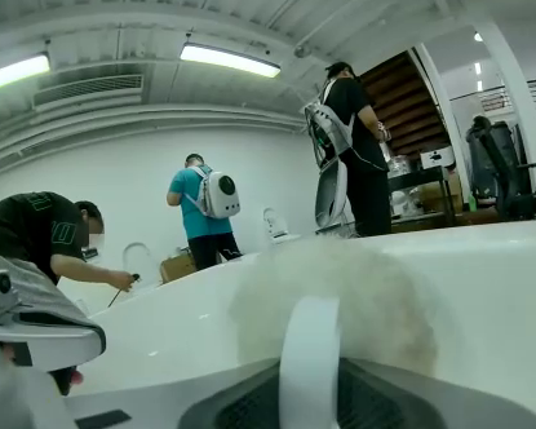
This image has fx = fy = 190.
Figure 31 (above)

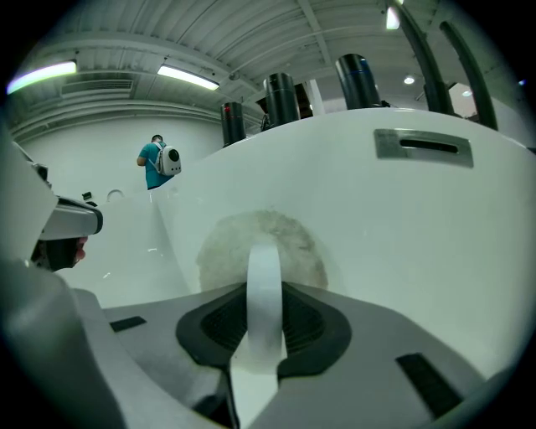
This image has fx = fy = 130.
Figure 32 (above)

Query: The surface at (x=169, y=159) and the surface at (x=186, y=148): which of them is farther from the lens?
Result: the surface at (x=186, y=148)
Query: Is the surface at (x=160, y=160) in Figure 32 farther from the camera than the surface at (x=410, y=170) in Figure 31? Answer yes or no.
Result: no
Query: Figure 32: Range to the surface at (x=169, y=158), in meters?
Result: around 1.27 meters
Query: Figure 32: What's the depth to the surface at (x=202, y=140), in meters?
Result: around 2.73 meters
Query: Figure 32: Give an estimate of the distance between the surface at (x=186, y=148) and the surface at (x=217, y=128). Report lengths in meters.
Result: around 1.19 meters
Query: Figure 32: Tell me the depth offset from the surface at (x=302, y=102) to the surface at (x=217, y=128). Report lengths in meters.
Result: around 0.60 meters
